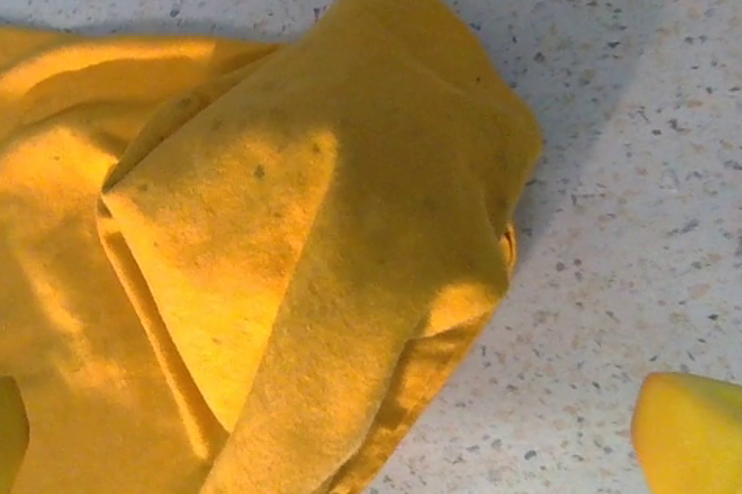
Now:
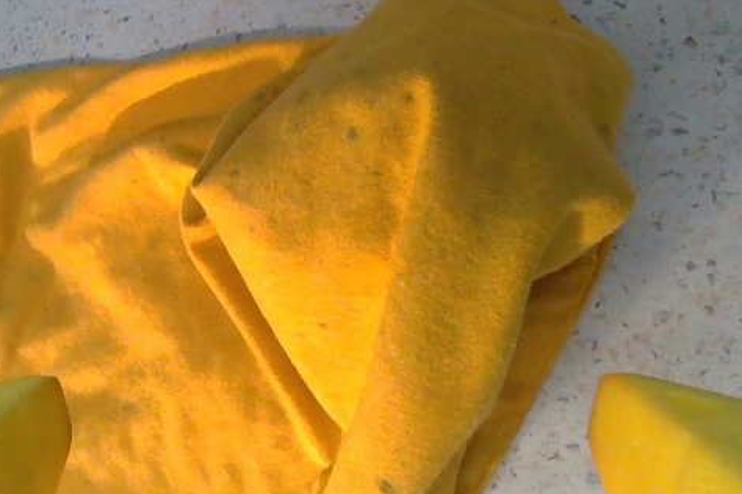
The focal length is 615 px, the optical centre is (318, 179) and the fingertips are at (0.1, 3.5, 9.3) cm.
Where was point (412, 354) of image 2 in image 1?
[283, 398]
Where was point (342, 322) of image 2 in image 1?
[234, 341]
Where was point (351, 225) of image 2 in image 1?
[248, 258]
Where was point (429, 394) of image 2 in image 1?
[294, 437]
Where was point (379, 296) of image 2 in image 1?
[268, 328]
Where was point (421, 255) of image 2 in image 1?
[304, 308]
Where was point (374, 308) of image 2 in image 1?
[263, 334]
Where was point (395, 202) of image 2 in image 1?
[292, 244]
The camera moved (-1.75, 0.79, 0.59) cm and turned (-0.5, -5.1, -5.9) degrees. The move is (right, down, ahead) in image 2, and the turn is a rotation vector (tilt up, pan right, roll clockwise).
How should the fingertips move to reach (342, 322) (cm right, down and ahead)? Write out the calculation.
Match in image 1: (234, 341)
Lens distortion: small
Without the rotation = (234, 341) rotated by (0.5, 5.1, 5.9) degrees = (274, 327)
Parallax in x = 274 − 342 = -68 px
Pixels from centre = 274 − 318 = -44 px
Depth = (focal length × move right − pixels from centre × move ahead) / parallax = (615 × (-1.75) − (-44) × 0.59) / (-68) = (-1076.25 − (-25.96)) / (-68) = -1050.29 / (-68) = 15.4 cm
Right of the camera = (x − centre x) × depth / focal length = (342 − 318) × 15.4 / 615 = 0.6 cm
Down from the camera = (y − centre y) × depth / focal length = (322 − 179) × 15.4 / 615 = 3.6 cm
From the fingertips = (right, down, depth) − fingertips = (0.6, 3.6, 15.4) − (0.1, 3.5, 9.3) = (0.5, 0.1, 6.1) cm
If I closed now, would that point be between the fingertips? no
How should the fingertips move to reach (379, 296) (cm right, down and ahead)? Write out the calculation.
Match in image 1: (268, 328)
Lens distortion: small
Without the rotation = (268, 328) rotated by (0.5, 5.1, 5.9) degrees = (308, 319)
Parallax in x = 308 − 379 = -71 px
Pixels from centre = 308 − 318 = -10 px
Depth = (focal length × move right − pixels from centre × move ahead) / parallax = (615 × (-1.75) − (-10) × 0.59) / (-71) = (-1076.25 − (-5.9)) / (-71) = -1070.35 / (-71) = 15.1 cm
Right of the camera = (x − centre x) × depth / focal length = (379 − 318) × 15.1 / 615 = 1.5 cm
Down from the camera = (y − centre y) × depth / focal length = (296 − 179) × 15.1 / 615 = 2.9 cm
From the fingertips = (right, down, depth) − fingertips = (1.5, 2.9, 15.1) − (0.1, 3.5, 9.3) = (1.4, -0.6, 5.8) cm
If I closed now, would that point be between the fingertips? no
